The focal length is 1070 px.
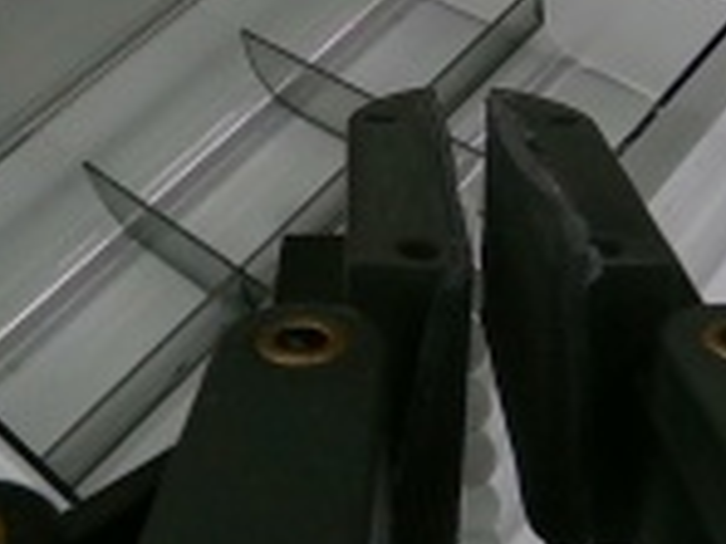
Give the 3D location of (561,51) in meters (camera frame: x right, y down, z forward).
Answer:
(0.057, -0.063, 0.300)

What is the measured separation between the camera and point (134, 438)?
24.6 cm

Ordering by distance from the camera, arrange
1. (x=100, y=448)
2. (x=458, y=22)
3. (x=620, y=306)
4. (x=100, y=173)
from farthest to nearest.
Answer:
(x=458, y=22), (x=100, y=173), (x=100, y=448), (x=620, y=306)

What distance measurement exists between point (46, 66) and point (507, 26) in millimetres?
148

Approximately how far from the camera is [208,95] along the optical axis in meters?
0.311

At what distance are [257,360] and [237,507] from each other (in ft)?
0.047

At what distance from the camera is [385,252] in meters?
0.086

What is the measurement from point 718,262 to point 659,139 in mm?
36

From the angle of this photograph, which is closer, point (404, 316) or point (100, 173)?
point (404, 316)

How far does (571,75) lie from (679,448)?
0.778 feet

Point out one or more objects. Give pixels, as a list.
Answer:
- box (331, 110)

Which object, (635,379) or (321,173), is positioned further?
(321,173)

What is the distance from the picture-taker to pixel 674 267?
8.2 cm

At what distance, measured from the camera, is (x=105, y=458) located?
9.53 inches

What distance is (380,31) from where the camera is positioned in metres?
0.319

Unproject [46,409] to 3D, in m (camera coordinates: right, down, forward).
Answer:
(-0.076, 0.032, 0.262)

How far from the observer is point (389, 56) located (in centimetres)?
31.3

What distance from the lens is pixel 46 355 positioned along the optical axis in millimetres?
270
